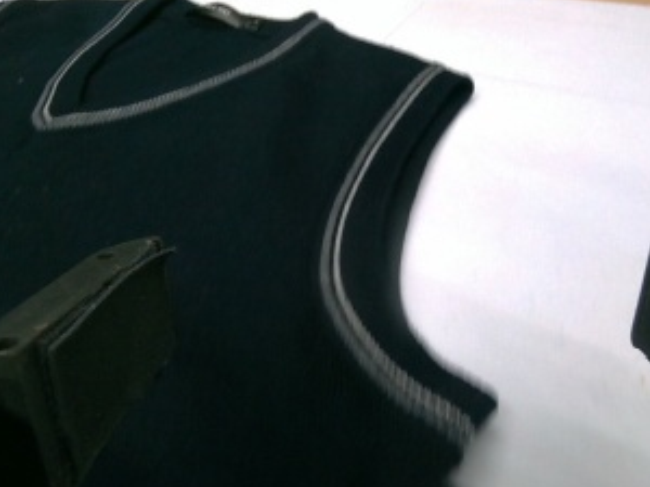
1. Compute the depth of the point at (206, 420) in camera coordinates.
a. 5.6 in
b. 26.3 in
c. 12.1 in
a
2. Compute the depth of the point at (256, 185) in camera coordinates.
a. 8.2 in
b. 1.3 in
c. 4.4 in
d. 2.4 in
a
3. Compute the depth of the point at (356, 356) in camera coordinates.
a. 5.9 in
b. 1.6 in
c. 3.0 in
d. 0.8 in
a
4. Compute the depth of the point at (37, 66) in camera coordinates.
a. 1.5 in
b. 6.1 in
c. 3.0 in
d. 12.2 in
d
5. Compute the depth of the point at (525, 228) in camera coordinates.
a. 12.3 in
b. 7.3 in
b
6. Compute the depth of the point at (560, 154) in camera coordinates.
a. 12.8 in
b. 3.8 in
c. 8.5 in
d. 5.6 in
c
